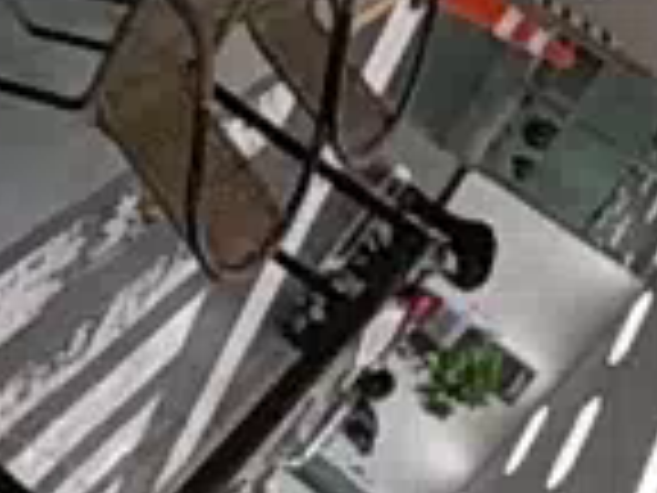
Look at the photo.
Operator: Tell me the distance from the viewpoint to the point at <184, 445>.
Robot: 715 cm.
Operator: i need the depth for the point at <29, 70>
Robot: 220 cm.
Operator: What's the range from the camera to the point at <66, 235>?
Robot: 302 cm.
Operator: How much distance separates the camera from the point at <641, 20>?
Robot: 804 cm.
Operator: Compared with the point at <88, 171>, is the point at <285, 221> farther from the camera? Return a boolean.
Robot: False
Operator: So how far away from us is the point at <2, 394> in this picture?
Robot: 343 cm.
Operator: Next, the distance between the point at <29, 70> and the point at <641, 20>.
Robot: 678 cm.
